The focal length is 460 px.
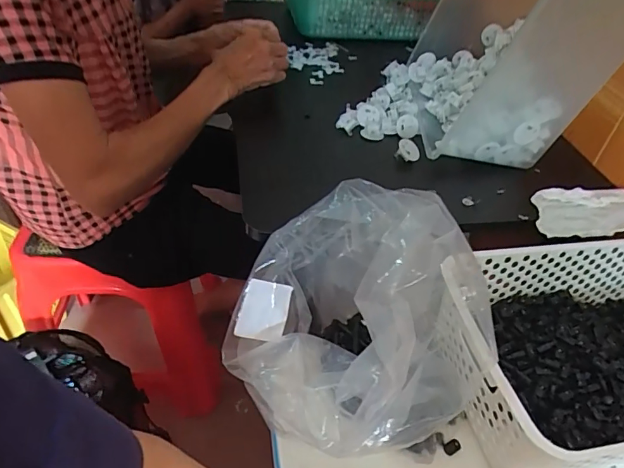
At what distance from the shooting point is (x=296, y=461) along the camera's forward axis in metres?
0.408

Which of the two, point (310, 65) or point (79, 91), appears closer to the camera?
point (79, 91)

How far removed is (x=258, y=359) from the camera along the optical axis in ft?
1.423

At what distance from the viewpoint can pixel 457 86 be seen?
732mm

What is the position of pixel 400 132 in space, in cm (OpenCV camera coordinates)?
(13.5, -15.3, 68.9)

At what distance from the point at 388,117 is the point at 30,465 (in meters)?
0.615

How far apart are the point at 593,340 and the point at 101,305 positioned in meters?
1.251

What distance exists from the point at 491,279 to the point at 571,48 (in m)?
0.301

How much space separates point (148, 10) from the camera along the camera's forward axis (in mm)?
1592

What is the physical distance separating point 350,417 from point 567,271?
0.338 m

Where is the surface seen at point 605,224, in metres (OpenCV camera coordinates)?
(0.359, -0.012, 0.551)

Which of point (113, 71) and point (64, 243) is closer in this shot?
point (113, 71)

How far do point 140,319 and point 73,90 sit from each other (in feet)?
3.105

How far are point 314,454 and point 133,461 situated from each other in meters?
0.182

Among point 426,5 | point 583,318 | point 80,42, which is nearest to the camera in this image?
point 583,318

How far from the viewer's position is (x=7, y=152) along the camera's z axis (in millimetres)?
677

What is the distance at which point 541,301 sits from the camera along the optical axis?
1.759 ft

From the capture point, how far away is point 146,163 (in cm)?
56.0

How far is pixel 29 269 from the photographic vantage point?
0.834 metres

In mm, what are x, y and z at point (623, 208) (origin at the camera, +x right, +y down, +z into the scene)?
(406, -33, 587)

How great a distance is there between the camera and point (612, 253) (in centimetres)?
53.3

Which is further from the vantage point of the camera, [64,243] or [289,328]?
[64,243]

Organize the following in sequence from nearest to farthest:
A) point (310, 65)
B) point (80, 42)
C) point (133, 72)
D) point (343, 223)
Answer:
point (343, 223) → point (80, 42) → point (133, 72) → point (310, 65)
